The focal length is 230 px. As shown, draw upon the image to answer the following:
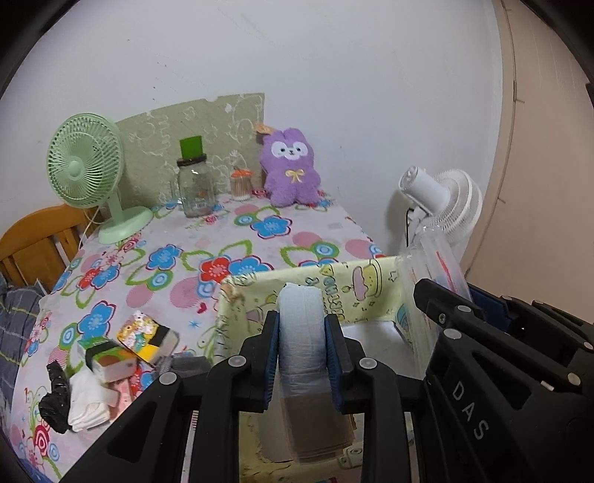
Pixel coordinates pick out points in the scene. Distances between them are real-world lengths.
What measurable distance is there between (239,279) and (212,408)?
135 millimetres

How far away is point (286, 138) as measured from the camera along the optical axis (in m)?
0.536

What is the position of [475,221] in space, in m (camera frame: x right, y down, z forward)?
(0.510, -0.111, 0.512)

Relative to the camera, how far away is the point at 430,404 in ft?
0.183

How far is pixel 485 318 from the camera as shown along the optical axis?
0.077 metres

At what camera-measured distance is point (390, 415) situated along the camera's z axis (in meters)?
0.051

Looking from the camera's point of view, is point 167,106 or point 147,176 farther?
point 147,176

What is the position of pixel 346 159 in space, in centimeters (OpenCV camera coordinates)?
(14.6, -31.2, 65.5)

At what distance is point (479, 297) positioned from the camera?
0.322ft

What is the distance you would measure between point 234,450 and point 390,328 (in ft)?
0.781

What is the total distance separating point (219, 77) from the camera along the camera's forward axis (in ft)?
1.389

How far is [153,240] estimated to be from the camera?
0.421 m

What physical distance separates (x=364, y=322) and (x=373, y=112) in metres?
0.639

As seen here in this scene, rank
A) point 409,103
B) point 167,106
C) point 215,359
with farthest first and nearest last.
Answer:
point 409,103
point 167,106
point 215,359

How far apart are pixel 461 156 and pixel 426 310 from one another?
39.00 inches

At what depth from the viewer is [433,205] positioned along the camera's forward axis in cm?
60.5

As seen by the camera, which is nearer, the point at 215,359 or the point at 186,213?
the point at 215,359

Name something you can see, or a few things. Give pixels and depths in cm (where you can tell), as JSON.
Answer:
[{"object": "pale yellow cloth box", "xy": [316, 275], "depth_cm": 19.7}, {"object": "glass jar", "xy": [195, 189]}, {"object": "green fan", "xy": [88, 167]}, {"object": "flowery tablecloth", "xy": [185, 260], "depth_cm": 36.6}, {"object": "soft clear plastic packet", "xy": [303, 327]}, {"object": "purple plush bunny", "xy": [291, 171], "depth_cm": 50.8}]
